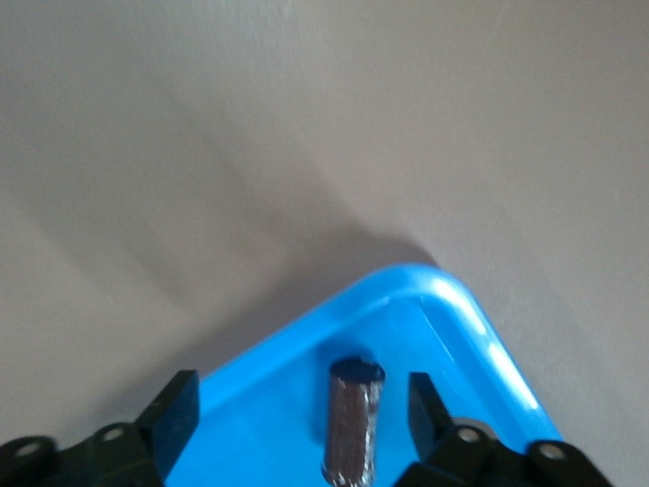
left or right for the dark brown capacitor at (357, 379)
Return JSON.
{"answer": "right"}
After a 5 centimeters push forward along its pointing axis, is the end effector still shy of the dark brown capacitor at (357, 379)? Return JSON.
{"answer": false}
